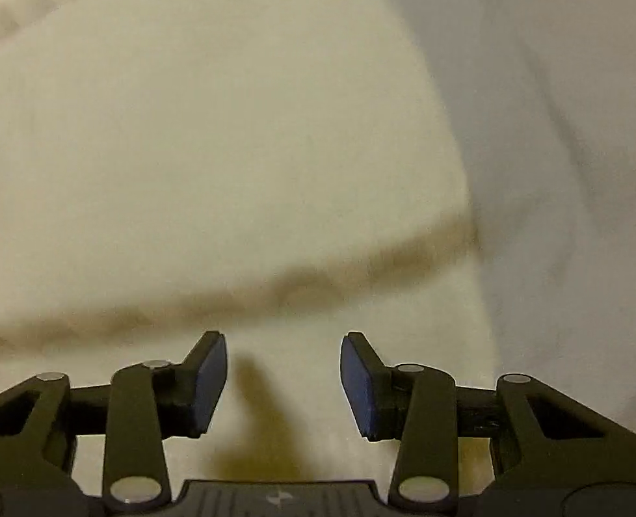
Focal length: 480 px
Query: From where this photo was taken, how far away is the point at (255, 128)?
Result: 21.4 cm
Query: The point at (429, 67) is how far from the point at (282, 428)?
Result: 16.9 cm
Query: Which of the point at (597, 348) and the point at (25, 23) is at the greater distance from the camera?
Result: the point at (25, 23)
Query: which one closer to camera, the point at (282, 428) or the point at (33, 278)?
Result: the point at (282, 428)
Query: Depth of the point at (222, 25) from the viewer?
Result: 23.2 cm
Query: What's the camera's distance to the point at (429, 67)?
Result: 20.8 cm
